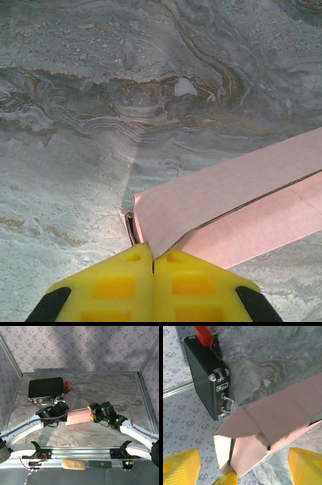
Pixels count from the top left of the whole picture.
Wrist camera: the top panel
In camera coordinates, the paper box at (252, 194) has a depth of 118 millimeters.
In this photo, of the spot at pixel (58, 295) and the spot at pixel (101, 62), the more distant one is the spot at pixel (101, 62).
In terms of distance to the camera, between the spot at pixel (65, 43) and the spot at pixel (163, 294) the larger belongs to the spot at pixel (65, 43).
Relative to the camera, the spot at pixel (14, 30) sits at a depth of 226 millimeters.
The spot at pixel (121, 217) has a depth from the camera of 225 millimeters.
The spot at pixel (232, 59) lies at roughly 258 millimeters from the camera.
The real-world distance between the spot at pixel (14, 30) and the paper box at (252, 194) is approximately 241 millimeters.
